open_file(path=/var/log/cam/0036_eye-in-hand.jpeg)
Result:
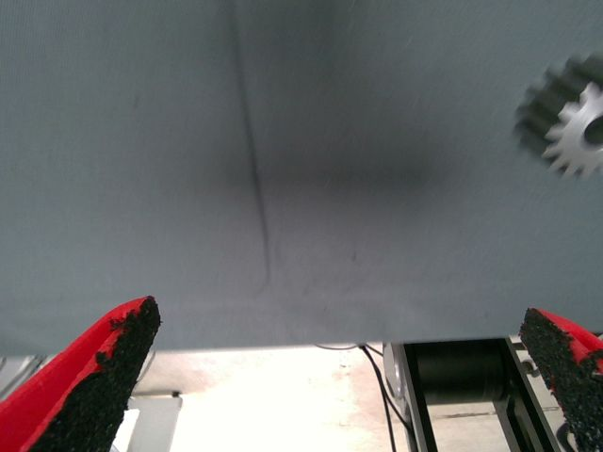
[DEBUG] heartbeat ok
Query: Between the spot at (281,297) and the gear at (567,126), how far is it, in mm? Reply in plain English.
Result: Measured point to point, the gear at (567,126) and the spot at (281,297) are 162 mm apart.
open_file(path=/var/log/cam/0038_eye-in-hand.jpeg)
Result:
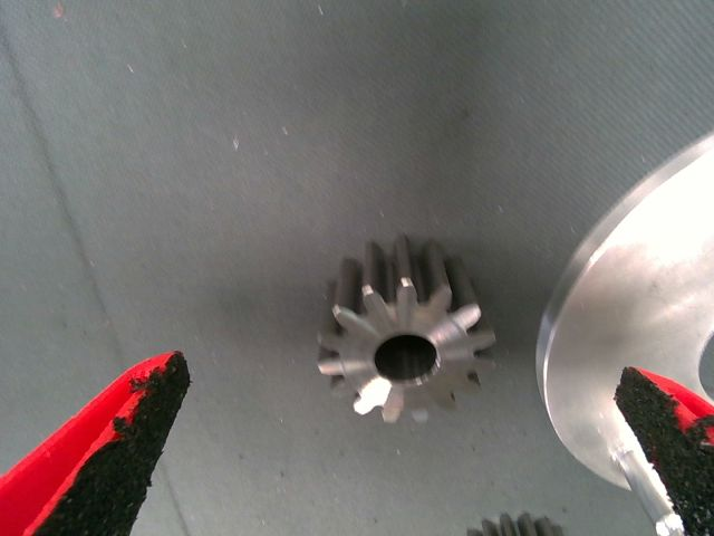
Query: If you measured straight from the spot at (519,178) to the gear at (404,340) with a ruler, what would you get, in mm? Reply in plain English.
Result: The straight-line distance between the spot at (519,178) and the gear at (404,340) is 49 mm.
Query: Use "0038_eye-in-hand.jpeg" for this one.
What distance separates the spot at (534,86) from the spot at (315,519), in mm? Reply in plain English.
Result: Measured point to point, the spot at (534,86) and the spot at (315,519) are 169 mm apart.
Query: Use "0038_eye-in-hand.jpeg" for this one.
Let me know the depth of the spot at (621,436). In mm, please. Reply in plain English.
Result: The picture puts the spot at (621,436) at a depth of 138 mm.
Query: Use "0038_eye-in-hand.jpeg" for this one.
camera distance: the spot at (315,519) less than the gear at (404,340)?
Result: nope
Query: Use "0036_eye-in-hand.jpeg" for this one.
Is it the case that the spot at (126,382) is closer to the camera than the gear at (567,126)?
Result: yep
